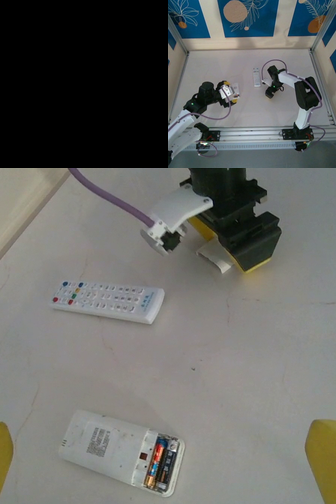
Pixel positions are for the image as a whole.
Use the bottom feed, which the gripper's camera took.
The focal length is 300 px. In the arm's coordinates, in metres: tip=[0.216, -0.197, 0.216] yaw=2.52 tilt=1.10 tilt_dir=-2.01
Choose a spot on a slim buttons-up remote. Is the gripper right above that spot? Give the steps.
Slim buttons-up remote: at (106, 301)
Where the gripper would land: (237, 498)
Error right in the image ~ -0.131 m
Error up in the image ~ 0.232 m
Image right, in the arm's axes = (cos(yaw), sin(yaw)) = (cos(2.52), sin(2.52)) = (-0.813, 0.582)
Image up, in the arm's axes = (-sin(yaw), cos(yaw)) = (-0.582, -0.813)
Move = error right * image right + error up * image up = -0.131 * (-0.813, 0.582) + 0.232 * (-0.582, -0.813) = (-0.029, -0.265) m
Goal = tip + move = (0.216, -0.197) + (-0.029, -0.265) = (0.187, -0.462) m
Distance to move = sqrt((-0.029)**2 + (-0.265)**2) = 0.267 m
Lined up (within 0.02 m)? 0.267 >= 0.02, so no
